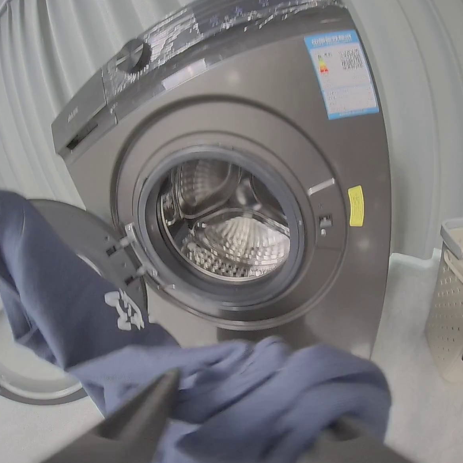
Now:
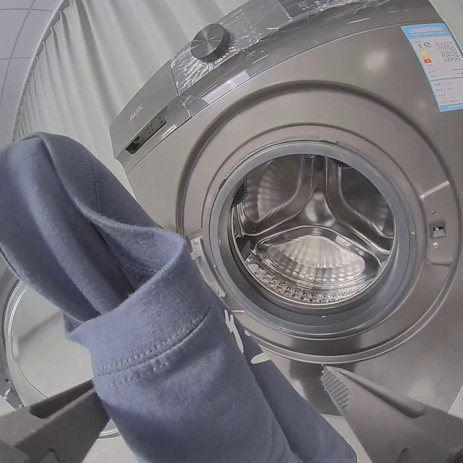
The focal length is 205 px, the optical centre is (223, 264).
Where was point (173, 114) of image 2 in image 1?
[103, 118]
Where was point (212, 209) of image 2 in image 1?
[139, 202]
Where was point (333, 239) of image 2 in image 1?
[261, 221]
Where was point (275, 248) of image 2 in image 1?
[212, 228]
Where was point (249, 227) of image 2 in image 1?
[187, 210]
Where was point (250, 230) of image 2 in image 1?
[187, 212]
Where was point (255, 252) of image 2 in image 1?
[193, 232]
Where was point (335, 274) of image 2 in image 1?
[261, 252]
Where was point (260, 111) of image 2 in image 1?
[173, 119]
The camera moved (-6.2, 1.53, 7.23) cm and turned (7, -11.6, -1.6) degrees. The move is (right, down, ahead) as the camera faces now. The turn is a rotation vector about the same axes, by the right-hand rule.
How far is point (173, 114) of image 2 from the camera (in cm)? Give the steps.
Same point in image 1: (103, 118)
Lens distortion: too large to triangulate
Estimated depth: about 28.0 cm
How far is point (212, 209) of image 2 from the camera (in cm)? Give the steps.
Same point in image 1: (139, 202)
Lens distortion: too large to triangulate
Estimated depth: about 33.8 cm
